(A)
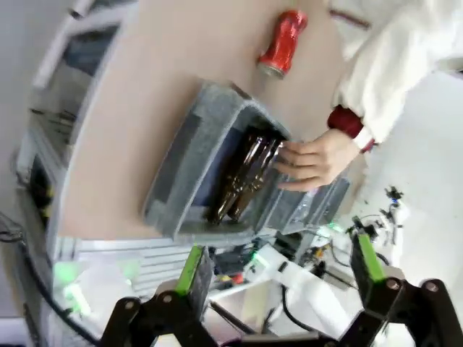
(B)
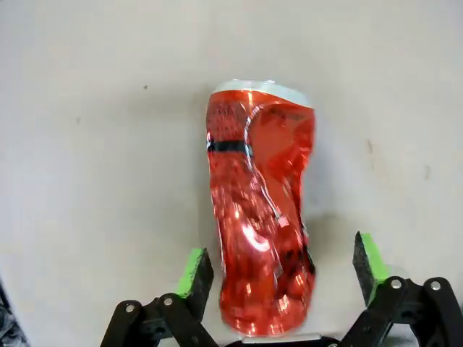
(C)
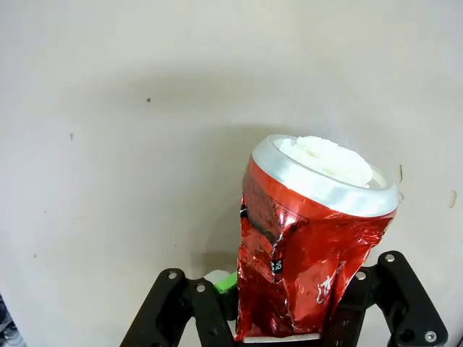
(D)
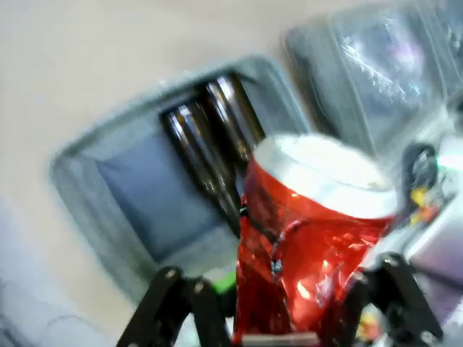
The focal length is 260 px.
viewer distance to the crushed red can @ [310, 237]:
8.7 cm
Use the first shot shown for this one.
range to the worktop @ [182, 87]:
33.6 cm
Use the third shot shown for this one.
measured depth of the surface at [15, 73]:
12.4 cm
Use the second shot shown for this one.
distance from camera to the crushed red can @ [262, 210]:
12.0 cm
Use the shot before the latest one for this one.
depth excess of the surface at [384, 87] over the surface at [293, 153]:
3.1 cm
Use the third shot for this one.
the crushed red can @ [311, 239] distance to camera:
8.5 cm
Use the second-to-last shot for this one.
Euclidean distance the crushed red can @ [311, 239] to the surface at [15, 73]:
20.1 cm
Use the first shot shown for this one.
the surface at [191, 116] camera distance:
34.5 cm
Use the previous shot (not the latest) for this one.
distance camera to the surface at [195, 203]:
13.9 cm
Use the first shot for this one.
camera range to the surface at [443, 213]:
263.8 cm
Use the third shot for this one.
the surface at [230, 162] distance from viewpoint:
13.4 cm
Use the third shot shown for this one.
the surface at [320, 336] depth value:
8.0 cm
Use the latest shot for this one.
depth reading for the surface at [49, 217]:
29.7 cm
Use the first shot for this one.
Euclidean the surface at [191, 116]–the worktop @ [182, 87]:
4.1 cm
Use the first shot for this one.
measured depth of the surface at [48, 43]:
73.3 cm
